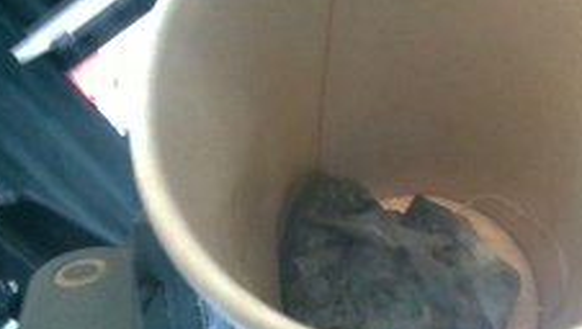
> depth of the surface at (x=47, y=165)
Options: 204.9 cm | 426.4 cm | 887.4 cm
204.9 cm
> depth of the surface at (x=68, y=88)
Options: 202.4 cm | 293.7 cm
202.4 cm
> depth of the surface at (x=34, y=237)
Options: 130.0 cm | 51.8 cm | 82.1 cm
130.0 cm
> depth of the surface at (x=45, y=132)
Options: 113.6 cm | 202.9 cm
202.9 cm
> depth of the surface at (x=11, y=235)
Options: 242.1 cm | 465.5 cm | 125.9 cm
125.9 cm
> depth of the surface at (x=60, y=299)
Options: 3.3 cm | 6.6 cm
6.6 cm
